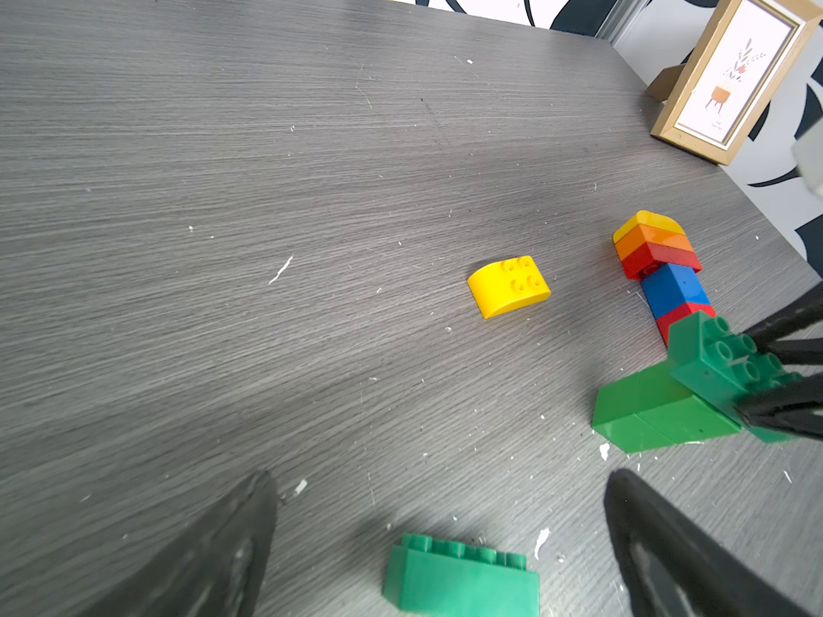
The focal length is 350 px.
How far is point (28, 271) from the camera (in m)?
0.170
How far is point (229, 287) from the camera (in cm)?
20.0
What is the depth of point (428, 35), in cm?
43.7
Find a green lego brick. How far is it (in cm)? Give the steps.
Pixel: (722, 367)
Endpoints: (702, 398), (747, 335)
Size in pixels = sqrt((747 - 702)**2 + (398 - 335)**2) = 77 px
Actual size ~ 3.7 cm
Distance from the camera = focal length * actual size / size in pixels = 350 * 3.7 / 77 = 16.8 cm
